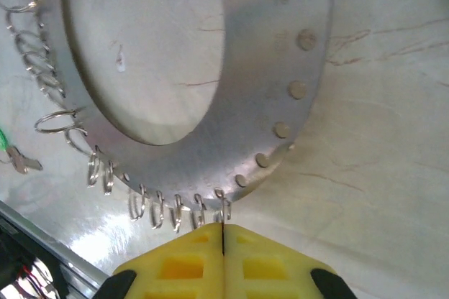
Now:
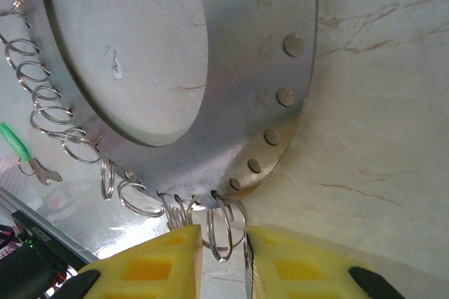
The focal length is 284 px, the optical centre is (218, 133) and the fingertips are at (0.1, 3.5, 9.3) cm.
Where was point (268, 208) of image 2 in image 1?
[253, 195]
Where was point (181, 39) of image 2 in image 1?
[189, 40]
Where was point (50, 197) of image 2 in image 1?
[23, 186]
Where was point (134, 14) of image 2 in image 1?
[145, 14]
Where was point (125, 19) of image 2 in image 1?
[135, 18]
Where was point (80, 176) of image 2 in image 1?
[64, 164]
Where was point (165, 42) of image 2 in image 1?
[173, 42]
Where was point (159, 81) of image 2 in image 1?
[162, 76]
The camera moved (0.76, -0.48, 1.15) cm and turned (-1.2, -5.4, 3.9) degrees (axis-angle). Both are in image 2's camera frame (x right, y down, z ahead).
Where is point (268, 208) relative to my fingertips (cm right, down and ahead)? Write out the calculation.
Same point in image 1: (253, 195)
Lens distortion: small
Corrected for the turn = (253, 195) rotated by (1.2, 5.4, -3.9) degrees = (284, 186)
Disparity in y = 186 - 208 = -22 px
Pixels from centre = 186 - 133 = 53 px
Depth = (focal length * move down - pixels from centre * move ahead) / disparity = (284 * (-0.48) - 53 * 1.15) / (-22) = (-136.32 - 60.95) / (-22) = -197.27 / (-22) = 9.0 cm
Right of the camera = (x - centre x) * depth / focal length = (268 - 218) * 9.0 / 284 = 1.6 cm
Down from the camera = (y - centre y) * depth / focal length = (208 - 133) * 9.0 / 284 = 2.4 cm
From the fingertips = (right, down, depth) - fingertips = (1.6, 2.4, 9.0) - (0.1, 3.5, 9.3) = (1.5, -1.1, -0.3) cm
If I closed now, would that point be between the fingertips? maybe
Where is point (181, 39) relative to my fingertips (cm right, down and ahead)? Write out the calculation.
Same point in image 1: (189, 40)
Lens distortion: small
Corrected for the turn = (189, 40) rotated by (1.2, 5.4, -3.9) degrees = (209, 35)
Disparity in x = 209 - 181 = 28 px
Pixels from centre = 209 - 218 = -9 px
Depth = (focal length * move right - pixels from centre * move ahead) / disparity = (284 * 0.76 - (-9) * 1.15) / 28 = (215.84 - (-10.35)) / 28 = 226.19 / 28 = 8.1 cm
Right of the camera = (x - centre x) * depth / focal length = (181 - 218) * 8.1 / 284 = -1.1 cm
Down from the camera = (y - centre y) * depth / focal length = (39 - 133) * 8.1 / 284 = -2.7 cm
From the fingertips = (right, down, depth) - fingertips = (-1.1, -2.7, 8.1) - (0.1, 3.5, 9.3) = (-1.2, -6.2, -1.2) cm
If I closed now, would that point be between the fingertips? no
